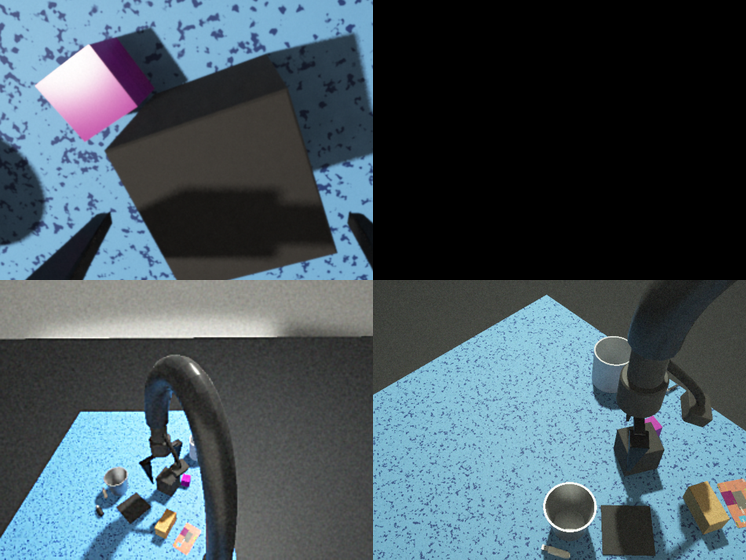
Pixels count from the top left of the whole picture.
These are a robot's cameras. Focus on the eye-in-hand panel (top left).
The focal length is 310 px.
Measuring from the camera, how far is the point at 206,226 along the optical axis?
0.110 meters

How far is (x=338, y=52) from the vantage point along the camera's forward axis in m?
0.142

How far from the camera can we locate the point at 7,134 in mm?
189

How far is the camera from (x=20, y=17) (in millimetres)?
160

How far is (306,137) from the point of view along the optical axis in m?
0.163

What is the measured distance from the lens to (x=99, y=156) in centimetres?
18.6

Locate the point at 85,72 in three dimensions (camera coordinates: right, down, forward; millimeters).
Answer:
(-42, -28, 133)

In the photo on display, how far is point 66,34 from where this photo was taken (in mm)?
159

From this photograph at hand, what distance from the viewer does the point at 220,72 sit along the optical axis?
14.8 cm

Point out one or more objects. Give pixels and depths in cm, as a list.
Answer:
- cube [96,87]: 13.5 cm
- box [223,176]: 10.1 cm
